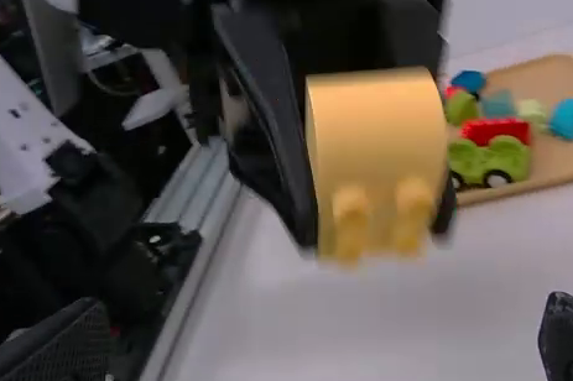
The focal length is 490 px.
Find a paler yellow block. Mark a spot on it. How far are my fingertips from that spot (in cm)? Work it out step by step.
Where the fingertips would meet: pixel (323, 322), depth ~ 9.5 cm
Paler yellow block: pixel (376, 126), depth ~ 11.5 cm
Forward = object depth - fingertip depth = 11.5 - 9.5 = 2.0 cm
Right of the fingertips ~ 1.3 cm
Down from the fingertips ~ -3.9 cm
Total distance = sqrt(forward**2 + right**2 + down**2) = sqrt(2.0**2 + 1.3**2 + (-3.9)**2) = 4.6 cm
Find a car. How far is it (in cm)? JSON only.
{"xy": [498, 163], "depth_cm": 48.5}
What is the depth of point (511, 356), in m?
0.34
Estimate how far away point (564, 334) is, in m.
0.09
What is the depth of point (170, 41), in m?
0.25
